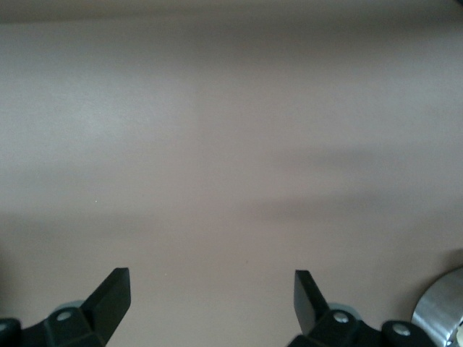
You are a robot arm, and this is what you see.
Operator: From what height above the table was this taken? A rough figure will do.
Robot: 46 centimeters
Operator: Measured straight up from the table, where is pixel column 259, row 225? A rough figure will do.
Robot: 0 centimeters
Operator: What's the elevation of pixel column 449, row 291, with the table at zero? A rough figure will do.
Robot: 3 centimeters
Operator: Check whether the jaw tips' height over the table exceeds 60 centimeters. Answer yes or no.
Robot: no
